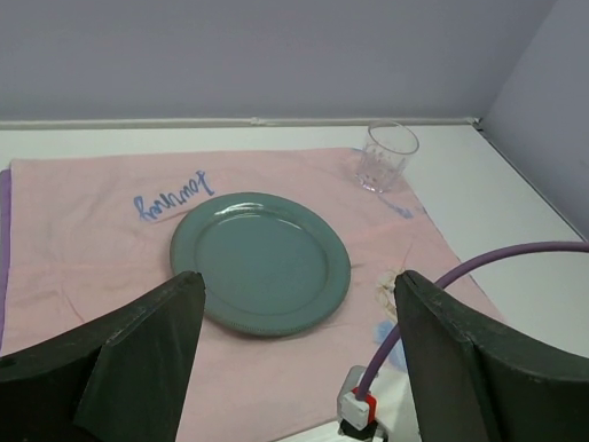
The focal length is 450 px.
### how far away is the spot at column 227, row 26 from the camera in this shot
26.0 in

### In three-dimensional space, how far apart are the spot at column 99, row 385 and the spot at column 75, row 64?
25.9 in

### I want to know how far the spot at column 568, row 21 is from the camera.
32.0 in

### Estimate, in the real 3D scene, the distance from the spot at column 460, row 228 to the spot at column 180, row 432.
20.0 in

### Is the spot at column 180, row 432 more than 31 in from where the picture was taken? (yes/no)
No

